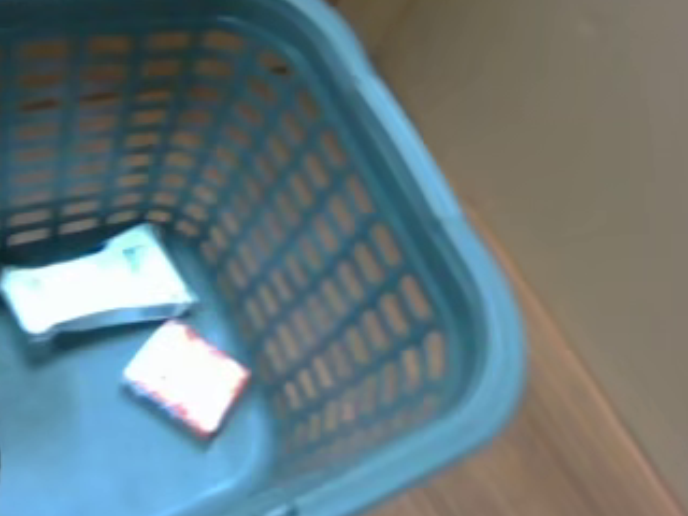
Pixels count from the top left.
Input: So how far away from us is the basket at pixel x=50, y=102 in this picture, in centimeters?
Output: 41.0cm or so.
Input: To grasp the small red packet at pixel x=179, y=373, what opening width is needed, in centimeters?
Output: 7.5cm or so.
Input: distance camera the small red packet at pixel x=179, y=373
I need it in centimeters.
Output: Estimated at 49.4cm.
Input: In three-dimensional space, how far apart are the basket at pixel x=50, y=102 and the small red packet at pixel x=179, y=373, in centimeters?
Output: I'd say 20.8cm.
